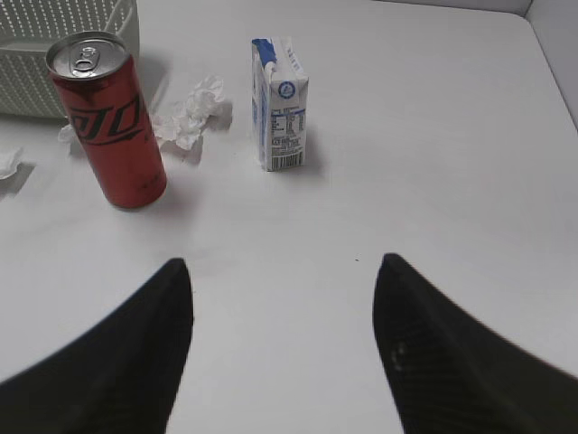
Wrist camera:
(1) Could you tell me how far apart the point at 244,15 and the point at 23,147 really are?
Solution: 332 millimeters
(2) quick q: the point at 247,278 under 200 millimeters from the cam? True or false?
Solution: False
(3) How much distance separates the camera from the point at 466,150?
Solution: 452 millimeters
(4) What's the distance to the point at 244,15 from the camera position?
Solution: 603 millimeters
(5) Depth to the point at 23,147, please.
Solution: 414 millimeters
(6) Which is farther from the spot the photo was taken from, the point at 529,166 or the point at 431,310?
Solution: The point at 529,166
